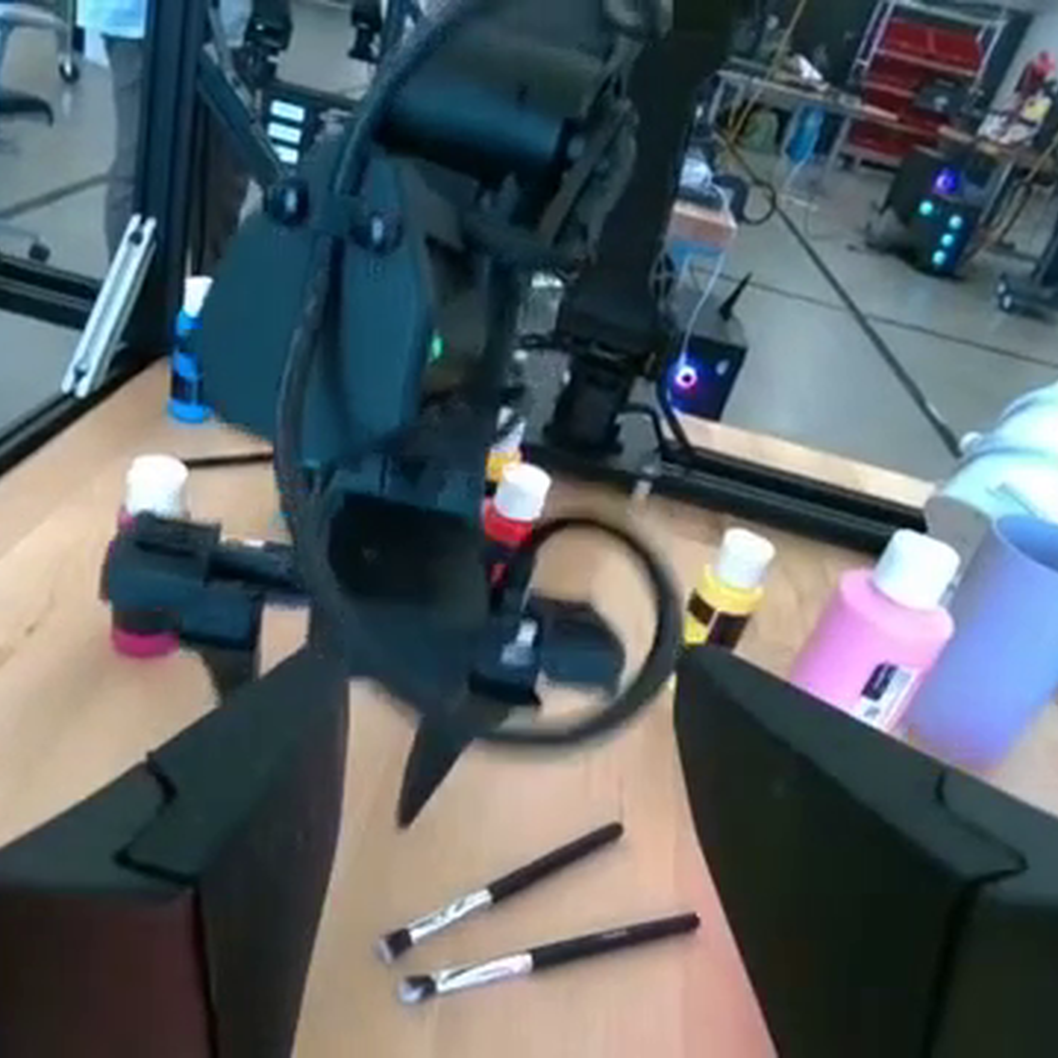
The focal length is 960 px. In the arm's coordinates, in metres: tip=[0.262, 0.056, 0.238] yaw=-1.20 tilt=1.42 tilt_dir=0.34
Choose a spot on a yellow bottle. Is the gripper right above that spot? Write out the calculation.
Yellow bottle: at (727, 592)
Going straight down, the gripper lands: below the picture
Error right in the picture ≈ 0.184 m
Error up in the picture ≈ 0.335 m
Picture right, in the arm's axes = (cos(yaw), sin(yaw)) = (cos(-1.20), sin(-1.20)) = (0.362, -0.932)
Picture up, in the arm's axes = (-sin(yaw), cos(yaw)) = (0.932, 0.362)
Move = error right × picture right + error up × picture up = 0.184 × (0.362, -0.932) + 0.335 × (0.932, 0.362) = (0.379, -0.050) m
Target = tip + move = (0.262, 0.056) + (0.379, -0.050) = (0.641, 0.006) m
Distance to move = √(0.379² + (-0.050)²) = 0.382 m
Lined up (within 0.02 m)? 0.382 ≥ 0.02, so no
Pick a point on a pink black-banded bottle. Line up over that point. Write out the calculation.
Pink black-banded bottle: at (160, 474)
Going straight down, the gripper lands: below the picture
Error right in the picture ≈ -0.108 m
Error up in the picture ≈ 0.304 m
Picture right, in the arm's axes = (cos(yaw), sin(yaw)) = (cos(-1.20), sin(-1.20)) = (0.362, -0.932)
Picture up, in the arm's axes = (-sin(yaw), cos(yaw)) = (0.932, 0.362)
Move = error right × picture right + error up × picture up = -0.108 × (0.362, -0.932) + 0.304 × (0.932, 0.362) = (0.244, 0.211) m
Target = tip + move = (0.262, 0.056) + (0.244, 0.211) = (0.506, 0.267) m
Distance to move = √(0.244² + 0.211²) = 0.323 m
Lined up to begin with (within 0.02 m)? 0.323 ≥ 0.02, so no
